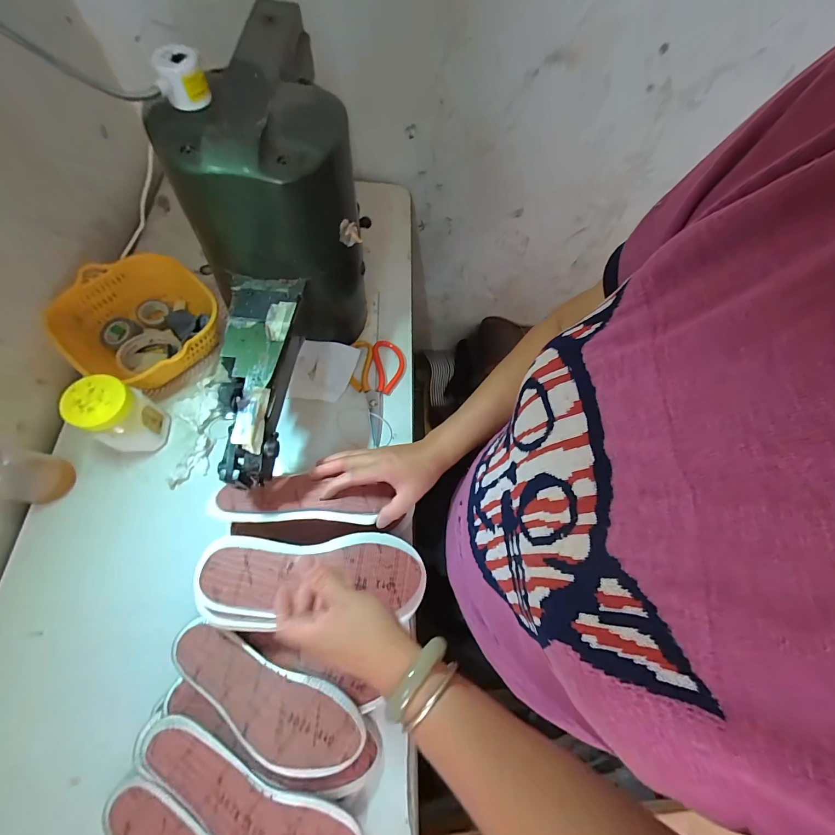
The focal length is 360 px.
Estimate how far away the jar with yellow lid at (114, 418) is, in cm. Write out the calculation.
Edges: (68, 387), (166, 442)
True size: about 15.5 cm
Apparent size = sqrt((166 - 68)^2 + (442 - 387)^2) = 112 px
Depth = focal length * true size / apparent size = 360 * 15.5 / 112 = 49.8 cm
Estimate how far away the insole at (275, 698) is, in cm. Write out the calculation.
Edges: (173, 655), (361, 753)
True size: about 24.0 cm
Apparent size = sqrt((361 - 173)^2 + (753 - 655)^2) = 212 px
Depth = focal length * true size / apparent size = 360 * 24.0 / 212 = 40.8 cm
